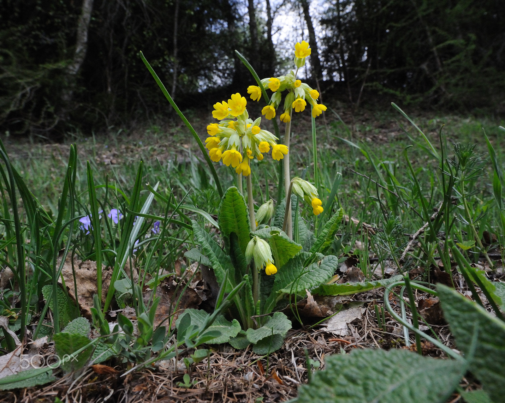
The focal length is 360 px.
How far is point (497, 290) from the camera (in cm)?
18.4
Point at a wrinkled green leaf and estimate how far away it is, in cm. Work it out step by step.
Position in the image: (354, 287)
Edges: (312, 292), (401, 279)
Size in the image = sqrt((401 - 312)^2 + (292 - 279)^2) = 90 px
True size ≈ 5.8 cm
Depth = focal length * true size / size in the image = 360 * 5.8 / 90 = 23.2 cm
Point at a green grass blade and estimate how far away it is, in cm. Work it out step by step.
Position in the image: (126, 235)
Edges: (106, 311), (142, 162)
Size in the image = sqrt((142 - 106)^2 + (311 - 162)^2) = 153 px
True size ≈ 9.7 cm
Depth = focal length * true size / size in the image = 360 * 9.7 / 153 = 22.8 cm
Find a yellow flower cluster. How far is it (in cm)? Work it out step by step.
Position in the image: (240, 135)
Edges: (216, 103), (258, 159)
Size in the image = sqrt((258 - 216)^2 + (159 - 103)^2) = 70 px
True size ≈ 4.5 cm
Depth = focal length * true size / size in the image = 360 * 4.5 / 70 = 23.1 cm
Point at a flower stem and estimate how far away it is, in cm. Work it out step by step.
Position in the image: (253, 229)
Edges: (248, 158), (255, 306)
Size in the image = sqrt((255 - 248)^2 + (306 - 158)^2) = 148 px
True size ≈ 9.7 cm
Depth = focal length * true size / size in the image = 360 * 9.7 / 148 = 23.6 cm
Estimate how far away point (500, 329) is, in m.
0.136
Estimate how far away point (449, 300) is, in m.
0.146
